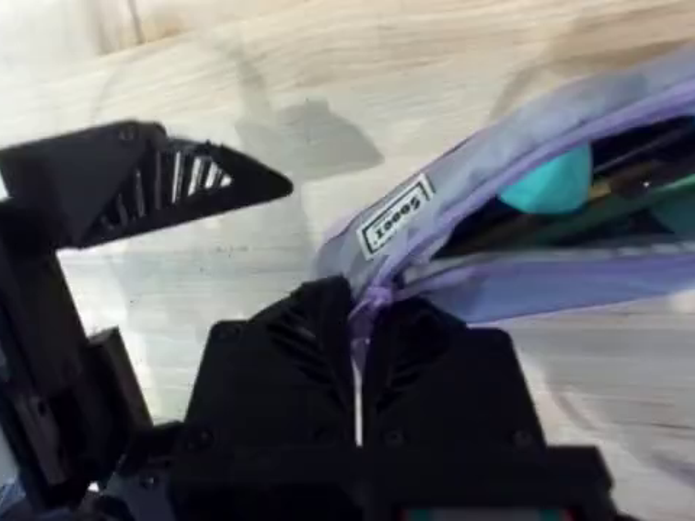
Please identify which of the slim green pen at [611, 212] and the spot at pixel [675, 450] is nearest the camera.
The slim green pen at [611, 212].
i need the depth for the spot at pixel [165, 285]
39.1cm.
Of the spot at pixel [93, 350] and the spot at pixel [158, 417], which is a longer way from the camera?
The spot at pixel [158, 417].
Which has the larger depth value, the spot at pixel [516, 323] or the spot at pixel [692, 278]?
The spot at pixel [516, 323].
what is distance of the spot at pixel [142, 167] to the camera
19.2cm.
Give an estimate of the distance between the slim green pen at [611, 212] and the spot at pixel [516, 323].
9.3cm.
